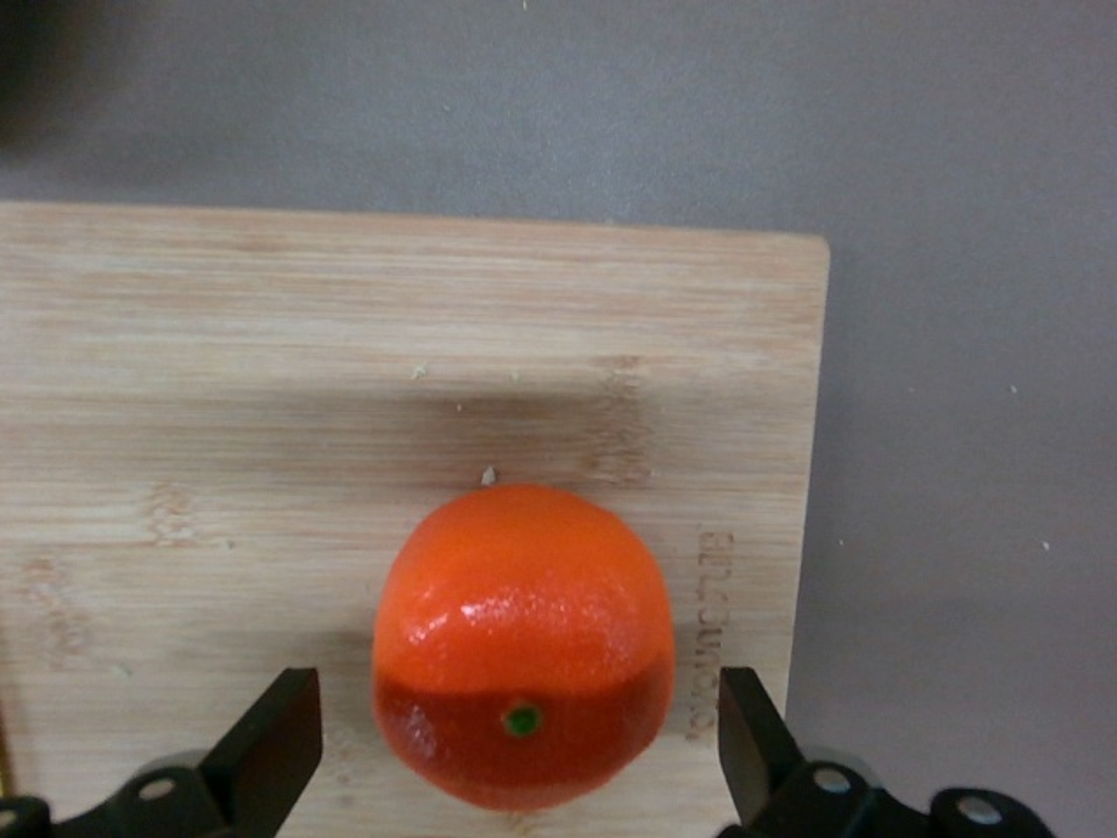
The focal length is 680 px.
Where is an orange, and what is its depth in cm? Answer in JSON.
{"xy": [526, 611], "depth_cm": 13.9}
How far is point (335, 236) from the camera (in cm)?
17.5
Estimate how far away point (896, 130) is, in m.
0.192
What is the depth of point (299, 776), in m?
0.140
